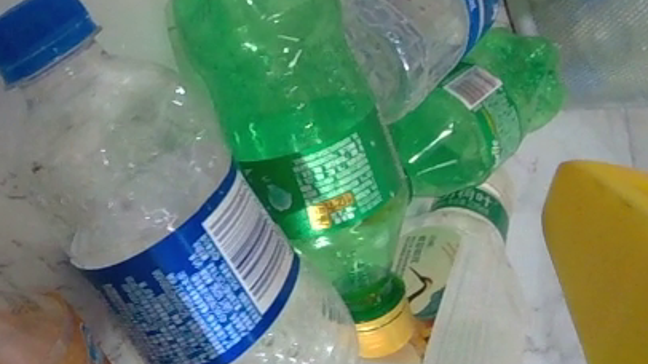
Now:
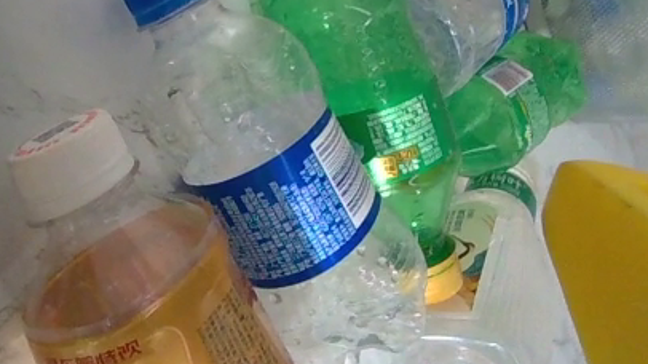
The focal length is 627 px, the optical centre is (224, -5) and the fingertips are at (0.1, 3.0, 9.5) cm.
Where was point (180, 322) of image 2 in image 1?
out of view
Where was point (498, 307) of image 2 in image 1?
[454, 354]
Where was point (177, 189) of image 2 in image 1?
[57, 272]
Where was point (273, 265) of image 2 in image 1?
[165, 359]
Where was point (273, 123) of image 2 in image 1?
[161, 198]
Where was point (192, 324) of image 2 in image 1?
out of view
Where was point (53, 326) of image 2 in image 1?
out of view
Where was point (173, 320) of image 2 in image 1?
out of view
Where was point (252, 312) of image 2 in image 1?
out of view
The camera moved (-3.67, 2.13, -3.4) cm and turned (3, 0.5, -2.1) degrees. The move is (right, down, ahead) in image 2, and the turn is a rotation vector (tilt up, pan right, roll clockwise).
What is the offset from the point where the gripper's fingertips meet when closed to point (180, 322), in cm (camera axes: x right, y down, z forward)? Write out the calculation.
Match in image 1: out of view, so can't triangulate
Estimated depth ≈ 14.7 cm
Right of the camera = (x - centre x) × depth / focal length = (180 - 224) × 14.7 / 627 = -1.0 cm
Down from the camera = (y - centre y) × depth / focal length = (322 - (-5)) × 14.7 / 627 = 7.7 cm
From the fingertips = (right, down, depth) - fingertips = (-1.0, 7.7, 14.7) - (0.1, 3.0, 9.5) = (-1.1, 4.7, 5.2) cm
Between the fingers? no
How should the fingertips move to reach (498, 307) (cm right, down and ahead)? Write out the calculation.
Match in image 1: (454, 354)
Lens distortion: small
With the camera's turn undone = (454, 354) rotated by (-3, -0.5, 2.1) degrees = (441, 406)
Parallax in y = 406 - 307 = 99 px
Pixels from centre = 406 - (-5) = 411 px
Depth = (focal length × move down - pixels from centre × move ahead) / parallax = (627 × 2.13 - 411 × (-3.4)) / 99 = (1335.51 - (-1397.4)) / 99 = 2732.91 / 99 = 27.6 cm
Right of the camera ≈ 12.3 cm
Down from the camera ≈ 13.8 cm
From the fingertips = (right, down, depth) - fingertips = (12.3, 13.8, 27.6) - (0.1, 3.0, 9.5) = (12.2, 10.8, 18.1) cm
Between the fingers? no
